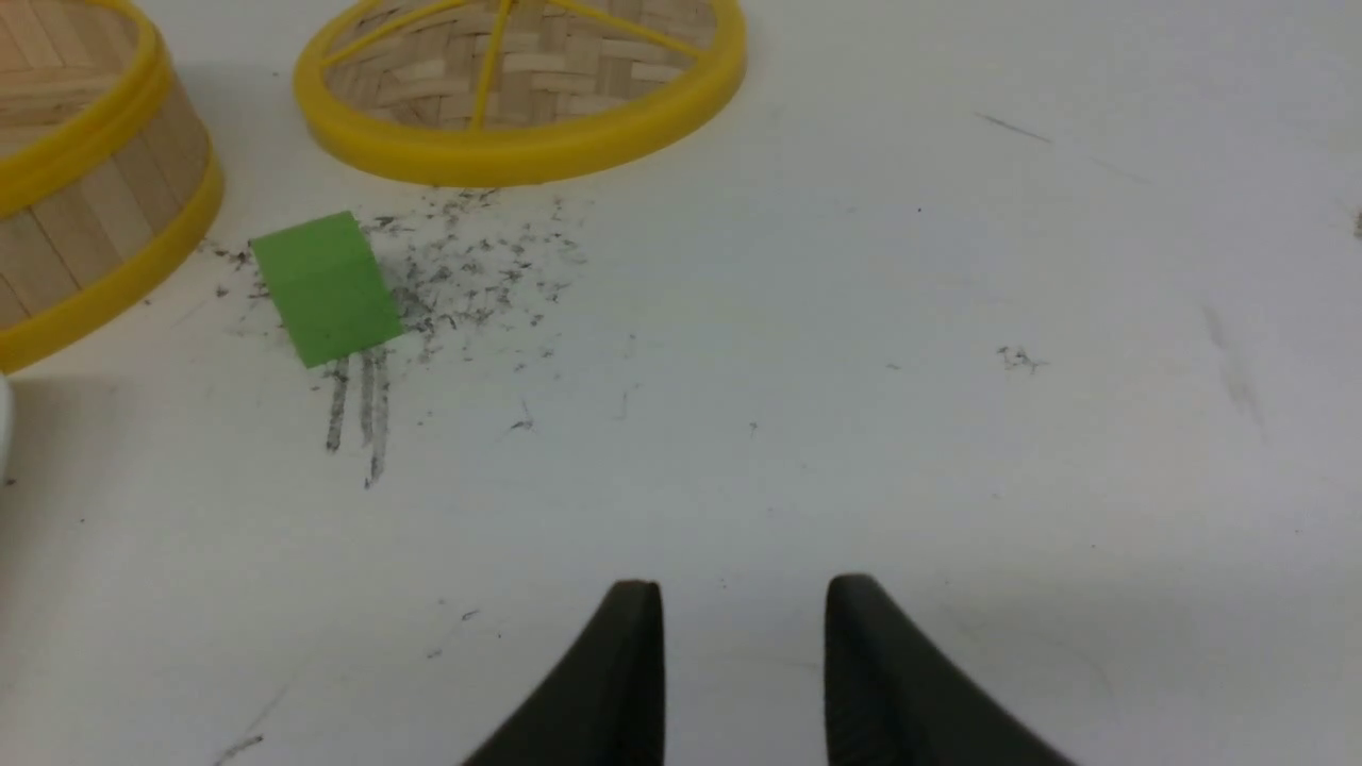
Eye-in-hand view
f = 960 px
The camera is 21.2 centimeters above the table.
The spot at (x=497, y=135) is 1.9 centimeters above the table.
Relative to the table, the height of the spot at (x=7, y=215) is 5.2 centimeters.
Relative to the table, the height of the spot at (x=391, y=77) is 2.5 centimeters.
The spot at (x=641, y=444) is 0.0 centimeters above the table.
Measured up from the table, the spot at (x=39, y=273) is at 2.9 centimeters.
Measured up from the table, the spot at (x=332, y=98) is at 1.9 centimeters.
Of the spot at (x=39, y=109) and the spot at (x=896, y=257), the spot at (x=896, y=257) is lower.
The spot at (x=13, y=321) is 1.8 centimeters above the table.
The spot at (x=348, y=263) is 3.3 centimeters above the table.
